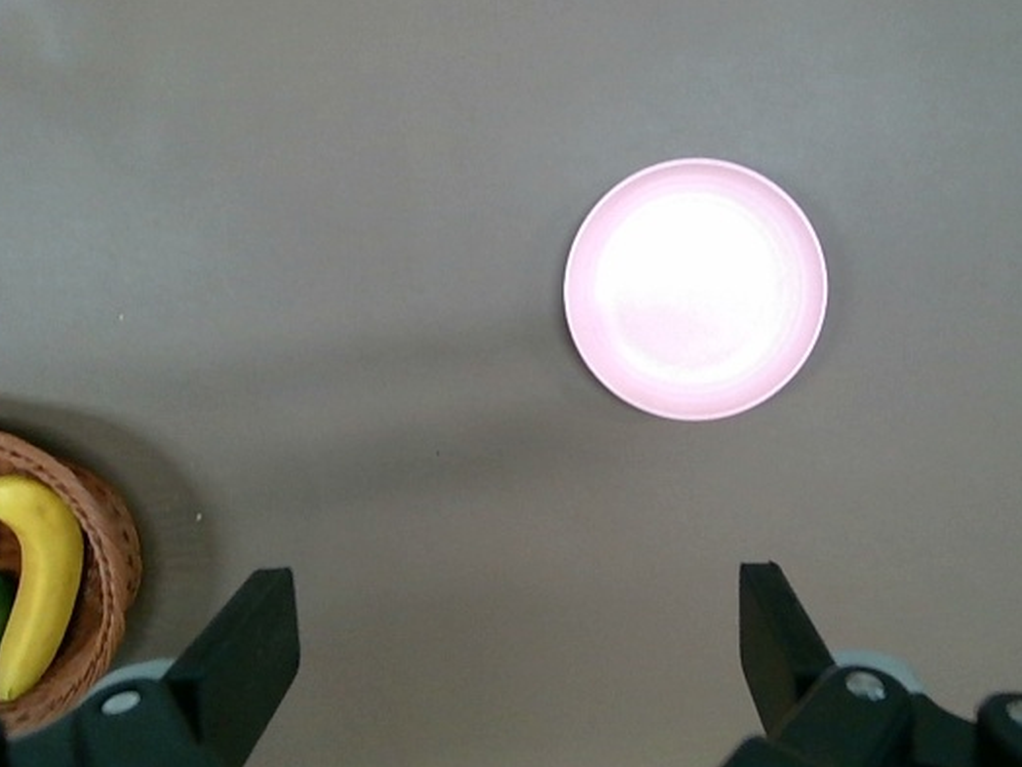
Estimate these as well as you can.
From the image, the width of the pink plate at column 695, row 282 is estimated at 198 millimeters.
